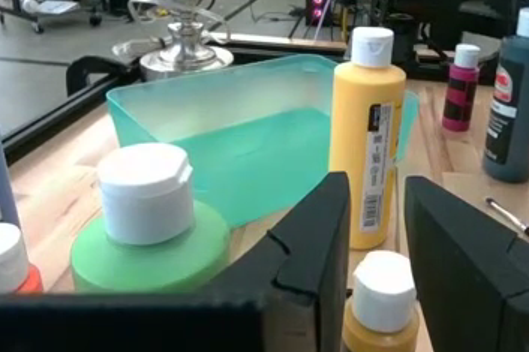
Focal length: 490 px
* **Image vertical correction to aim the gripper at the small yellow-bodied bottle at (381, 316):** Down.
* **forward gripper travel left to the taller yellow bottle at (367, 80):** 20.9 centimetres.
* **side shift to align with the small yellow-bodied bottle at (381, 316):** Right: 0.8 centimetres.
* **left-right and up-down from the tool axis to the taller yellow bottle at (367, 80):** Right: 1.1 centimetres; down: 3.5 centimetres.
